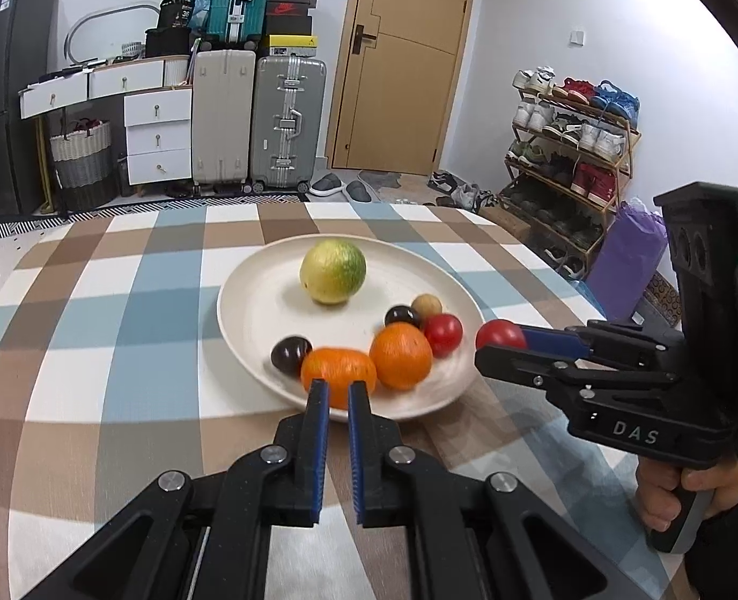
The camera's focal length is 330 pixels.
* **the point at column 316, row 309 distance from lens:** 25.5 cm
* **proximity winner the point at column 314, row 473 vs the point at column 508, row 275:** the point at column 314, row 473
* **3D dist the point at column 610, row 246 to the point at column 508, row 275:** 116.6 cm
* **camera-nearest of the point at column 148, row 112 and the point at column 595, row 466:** the point at column 595, row 466
